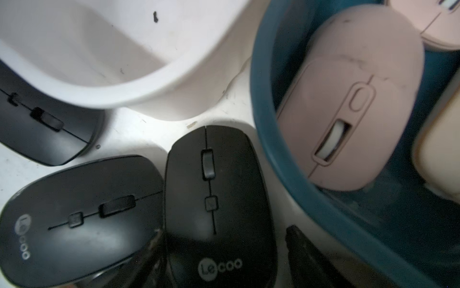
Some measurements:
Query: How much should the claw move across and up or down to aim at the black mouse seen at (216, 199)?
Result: I'd say 0 in to the left and 1 in up.
